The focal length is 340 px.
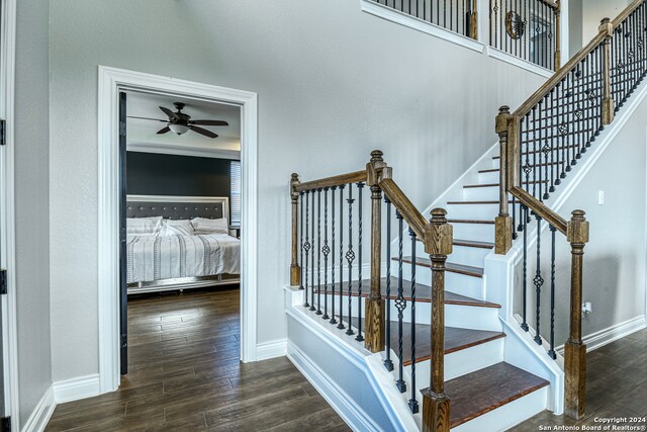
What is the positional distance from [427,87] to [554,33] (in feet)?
9.30

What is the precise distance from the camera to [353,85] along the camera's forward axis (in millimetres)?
2900

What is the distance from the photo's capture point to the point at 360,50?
293 cm

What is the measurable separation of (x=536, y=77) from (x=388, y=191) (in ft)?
13.2

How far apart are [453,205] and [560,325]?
1292mm

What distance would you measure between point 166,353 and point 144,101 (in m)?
3.23

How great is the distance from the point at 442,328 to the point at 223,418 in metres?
1.30

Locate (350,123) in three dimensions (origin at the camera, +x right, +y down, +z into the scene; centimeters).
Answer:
(23, -79, 289)

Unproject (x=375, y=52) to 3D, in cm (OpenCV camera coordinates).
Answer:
(47, -146, 301)

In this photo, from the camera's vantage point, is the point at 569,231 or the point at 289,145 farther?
the point at 289,145

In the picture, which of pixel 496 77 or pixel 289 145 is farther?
pixel 496 77

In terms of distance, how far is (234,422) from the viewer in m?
1.79

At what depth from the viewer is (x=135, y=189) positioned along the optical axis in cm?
625

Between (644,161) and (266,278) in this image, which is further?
(644,161)

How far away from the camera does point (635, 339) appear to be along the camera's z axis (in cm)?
291

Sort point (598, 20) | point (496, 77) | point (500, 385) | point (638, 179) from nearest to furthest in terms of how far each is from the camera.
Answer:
point (500, 385) → point (638, 179) → point (496, 77) → point (598, 20)

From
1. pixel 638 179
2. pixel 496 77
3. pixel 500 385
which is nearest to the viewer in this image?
pixel 500 385

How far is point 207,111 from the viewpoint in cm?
469

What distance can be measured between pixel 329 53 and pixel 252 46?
2.13ft

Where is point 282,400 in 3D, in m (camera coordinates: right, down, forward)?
(-0.24, 1.09, 2.00)

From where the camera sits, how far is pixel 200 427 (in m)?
1.76

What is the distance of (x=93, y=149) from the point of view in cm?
205

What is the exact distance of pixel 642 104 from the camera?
3031 millimetres
